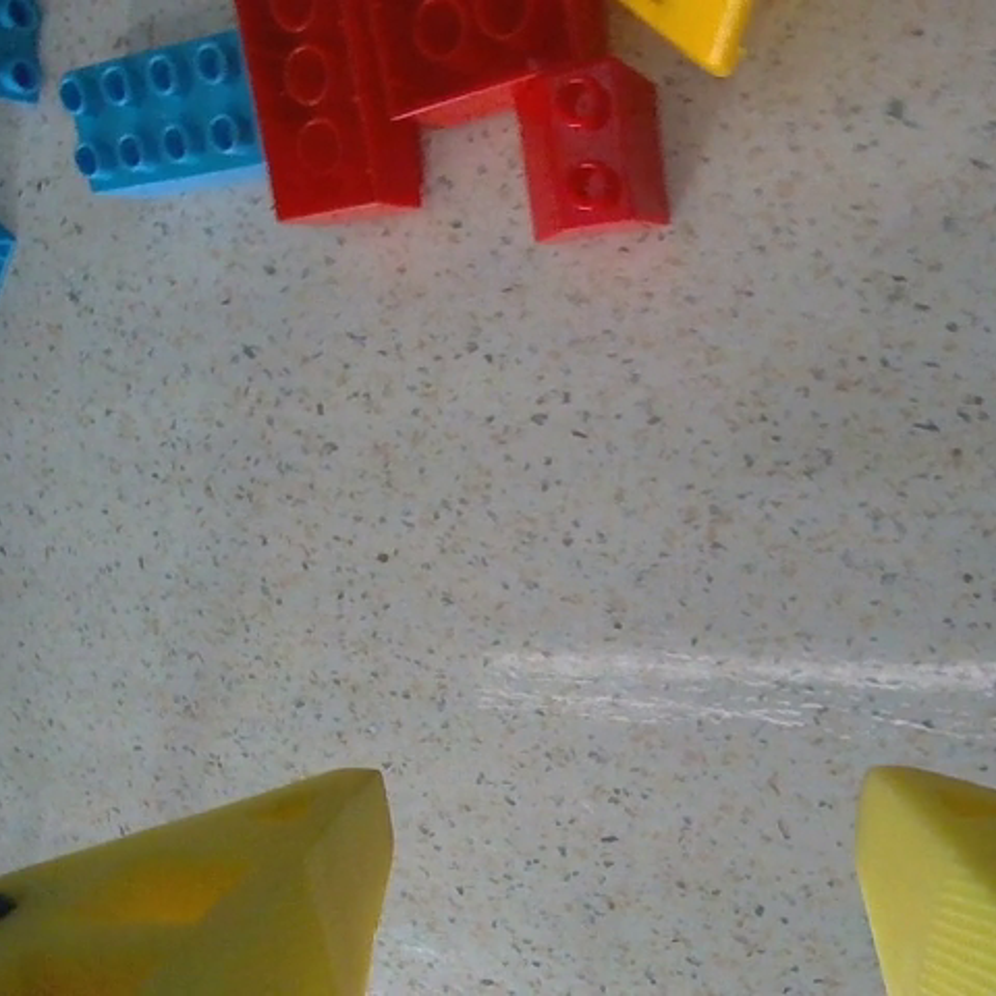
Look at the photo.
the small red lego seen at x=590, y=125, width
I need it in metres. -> 0.030 m
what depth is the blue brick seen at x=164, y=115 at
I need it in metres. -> 0.210 m
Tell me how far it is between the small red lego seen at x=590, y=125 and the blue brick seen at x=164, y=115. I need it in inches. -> 4.9 in
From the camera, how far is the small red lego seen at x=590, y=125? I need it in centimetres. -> 16.5 cm
